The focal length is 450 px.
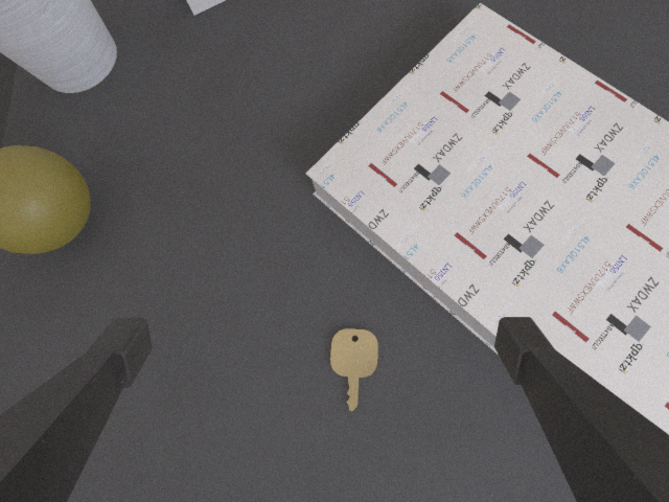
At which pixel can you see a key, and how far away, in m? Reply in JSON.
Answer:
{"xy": [353, 359], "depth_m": 0.268}

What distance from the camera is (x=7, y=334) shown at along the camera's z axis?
298mm

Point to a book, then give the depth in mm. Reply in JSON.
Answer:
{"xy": [568, 220], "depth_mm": 250}

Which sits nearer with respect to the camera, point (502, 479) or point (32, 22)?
point (502, 479)

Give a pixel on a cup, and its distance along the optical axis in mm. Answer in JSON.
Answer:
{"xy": [42, 37], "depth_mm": 292}

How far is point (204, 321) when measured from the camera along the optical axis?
0.943 ft

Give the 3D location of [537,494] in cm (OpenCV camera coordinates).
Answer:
(10.9, 13.0, 24.2)

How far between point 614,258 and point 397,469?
16.5cm

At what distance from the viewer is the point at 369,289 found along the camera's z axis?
0.927 ft

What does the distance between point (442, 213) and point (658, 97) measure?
18.0 centimetres

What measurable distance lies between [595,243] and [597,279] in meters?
0.021

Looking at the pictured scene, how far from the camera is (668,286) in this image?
0.771ft

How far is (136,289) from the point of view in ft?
0.978

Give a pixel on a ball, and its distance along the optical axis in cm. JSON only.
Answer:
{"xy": [24, 199], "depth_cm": 25.7}

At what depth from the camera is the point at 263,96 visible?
33.1 cm

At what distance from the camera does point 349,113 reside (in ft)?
1.050

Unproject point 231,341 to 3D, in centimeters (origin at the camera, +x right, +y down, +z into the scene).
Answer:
(-6.4, 5.6, 28.2)

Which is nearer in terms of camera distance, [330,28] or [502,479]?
[502,479]

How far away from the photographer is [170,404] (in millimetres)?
275

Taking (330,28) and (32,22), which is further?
(330,28)

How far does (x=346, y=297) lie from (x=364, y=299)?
11mm
